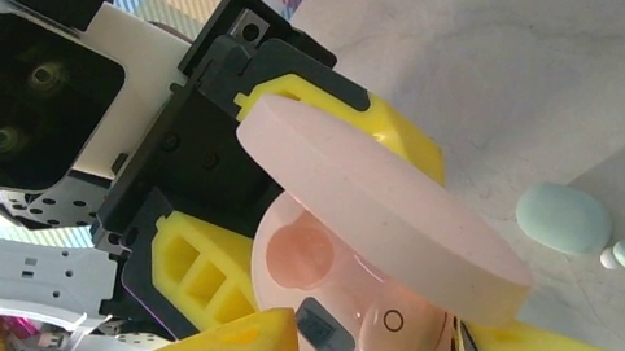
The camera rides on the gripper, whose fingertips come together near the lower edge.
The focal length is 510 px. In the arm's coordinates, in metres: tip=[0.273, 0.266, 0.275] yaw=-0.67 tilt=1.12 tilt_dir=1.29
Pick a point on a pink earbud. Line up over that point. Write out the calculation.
Pink earbud: pixel (402, 328)
Spot straight below the gripper: (383, 336)
Error right in the image ≈ 0.003 m
Error up in the image ≈ 0.001 m
Image right, in the arm's axes = (cos(yaw), sin(yaw)) = (cos(-0.67), sin(-0.67)) = (0.784, -0.621)
Image up, in the arm's axes = (-sin(yaw), cos(yaw)) = (0.621, 0.784)
Move = error right · image right + error up · image up = 0.003 · (0.784, -0.621) + 0.001 · (0.621, 0.784) = (0.003, -0.001) m
Target = tip + move = (0.273, 0.266) + (0.003, -0.001) = (0.276, 0.265) m
Length of the move = √(0.003² + (-0.001)²) = 0.003 m
Already lined up (within 0.02 m)? 0.003 < 0.02, so yes
